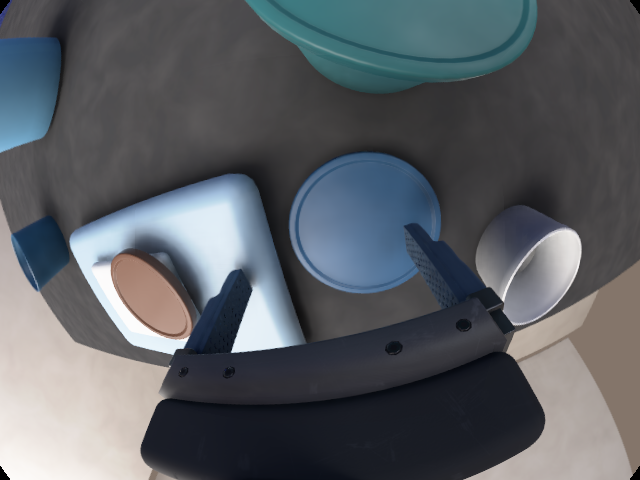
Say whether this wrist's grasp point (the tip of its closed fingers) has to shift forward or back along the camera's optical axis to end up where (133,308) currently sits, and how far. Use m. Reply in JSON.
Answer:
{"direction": "forward", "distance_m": 0.019}

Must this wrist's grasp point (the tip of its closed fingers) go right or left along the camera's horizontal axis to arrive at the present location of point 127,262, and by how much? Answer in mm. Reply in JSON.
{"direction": "left", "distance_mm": 157}

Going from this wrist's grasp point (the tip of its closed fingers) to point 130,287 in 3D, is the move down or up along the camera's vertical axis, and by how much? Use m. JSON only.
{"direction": "down", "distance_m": 0.029}

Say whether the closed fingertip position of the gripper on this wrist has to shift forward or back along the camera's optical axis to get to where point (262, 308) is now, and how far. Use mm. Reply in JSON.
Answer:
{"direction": "forward", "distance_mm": 23}

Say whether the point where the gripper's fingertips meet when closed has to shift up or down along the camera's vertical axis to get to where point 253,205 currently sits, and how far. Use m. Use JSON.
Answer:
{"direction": "up", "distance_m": 0.036}

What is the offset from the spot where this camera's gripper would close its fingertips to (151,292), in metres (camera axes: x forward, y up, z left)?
(0.003, -0.030, 0.141)

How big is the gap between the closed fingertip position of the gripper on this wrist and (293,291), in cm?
7.0

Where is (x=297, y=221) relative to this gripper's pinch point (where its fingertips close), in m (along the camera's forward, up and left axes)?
(0.016, 0.027, 0.018)

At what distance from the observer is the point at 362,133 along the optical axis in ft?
0.475

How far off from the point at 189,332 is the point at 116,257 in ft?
0.294

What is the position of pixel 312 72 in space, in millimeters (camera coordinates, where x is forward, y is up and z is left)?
(128, 110, 5)

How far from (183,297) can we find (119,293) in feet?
0.296

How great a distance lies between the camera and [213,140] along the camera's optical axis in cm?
15.4

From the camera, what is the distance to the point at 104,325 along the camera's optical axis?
319mm

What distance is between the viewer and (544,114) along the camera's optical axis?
112 millimetres

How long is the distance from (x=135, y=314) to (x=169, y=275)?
90mm

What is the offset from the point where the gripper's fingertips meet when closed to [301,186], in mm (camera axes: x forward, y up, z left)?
(3, 50, 14)

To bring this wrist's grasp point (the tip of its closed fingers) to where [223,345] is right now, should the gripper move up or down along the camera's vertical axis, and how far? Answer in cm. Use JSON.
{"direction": "down", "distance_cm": 4.2}

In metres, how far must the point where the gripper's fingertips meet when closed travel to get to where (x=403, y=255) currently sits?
0.067

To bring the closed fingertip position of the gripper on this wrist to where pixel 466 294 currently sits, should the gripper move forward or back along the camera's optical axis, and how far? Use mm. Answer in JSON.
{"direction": "back", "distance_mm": 77}
